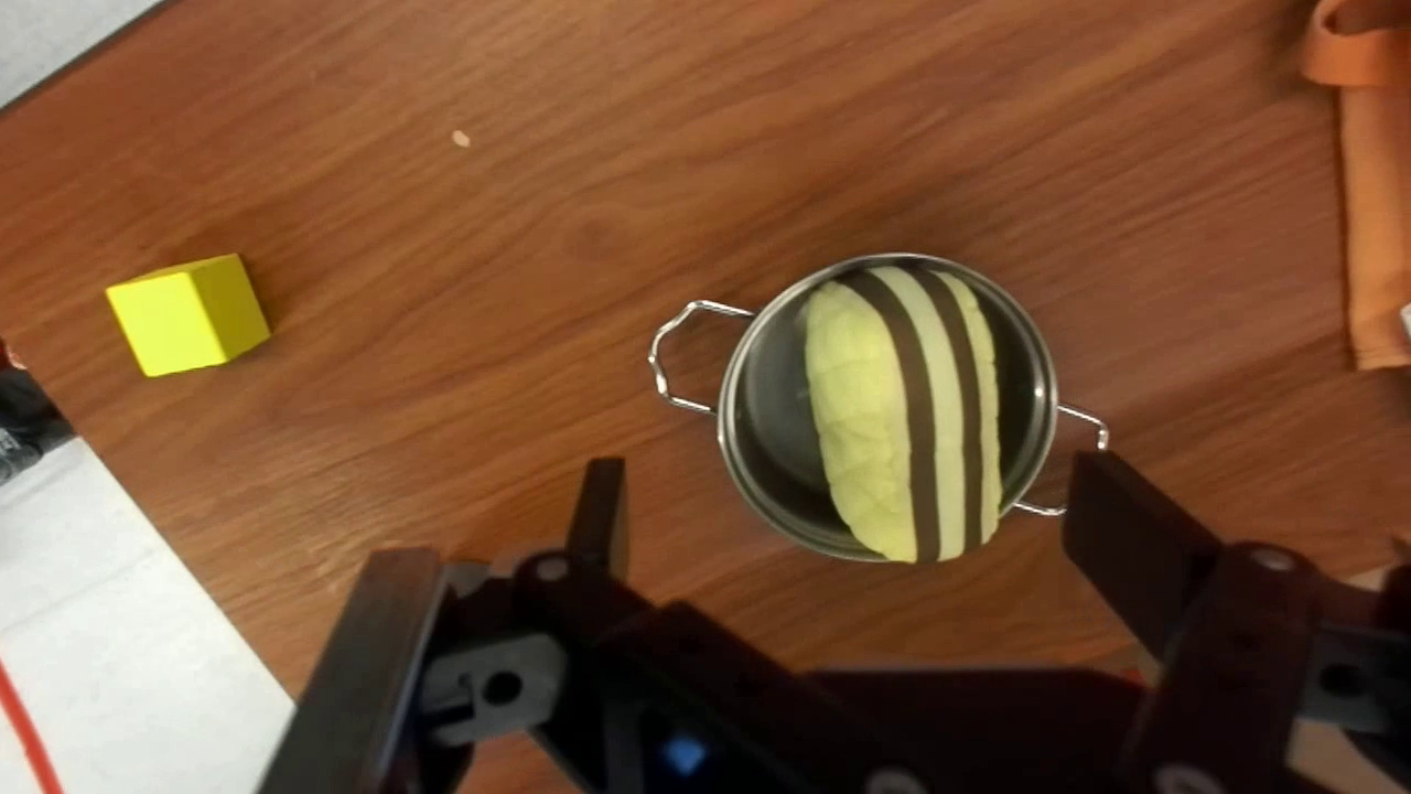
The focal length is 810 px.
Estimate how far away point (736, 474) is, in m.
0.25
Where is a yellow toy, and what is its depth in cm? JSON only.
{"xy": [189, 312], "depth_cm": 25.1}
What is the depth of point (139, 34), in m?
0.25
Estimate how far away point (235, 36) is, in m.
0.25
